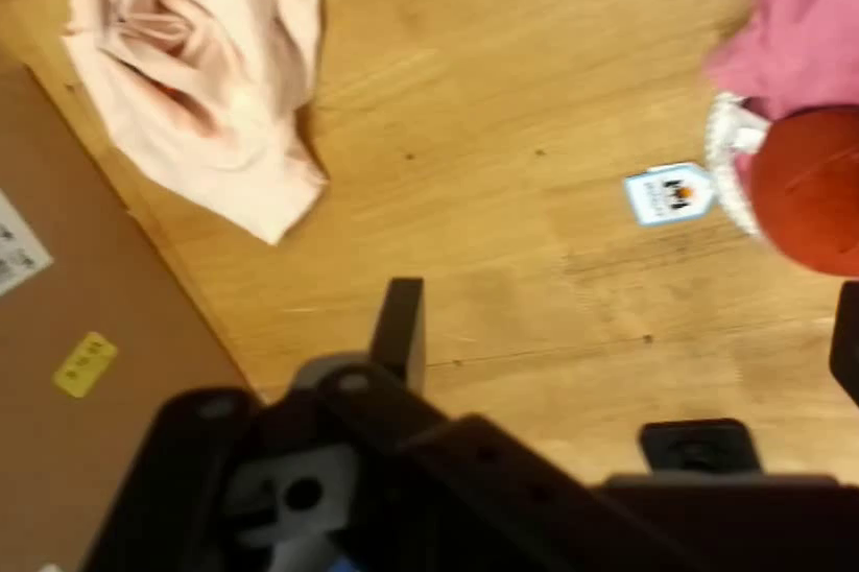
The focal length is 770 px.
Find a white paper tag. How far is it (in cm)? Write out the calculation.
Location: (668, 193)
Edges: (628, 200), (713, 187)
Size in pixels = sqrt((713 - 628)^2 + (200 - 187)^2) = 86 px
True size ≈ 5.0 cm
Distance = focal length * true size / size in pixels = 770 * 5.0 / 86 = 44.8 cm
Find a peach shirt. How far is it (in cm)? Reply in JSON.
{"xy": [203, 41], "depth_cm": 47.0}
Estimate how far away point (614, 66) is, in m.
0.43
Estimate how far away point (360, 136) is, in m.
0.52
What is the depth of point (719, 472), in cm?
51.7
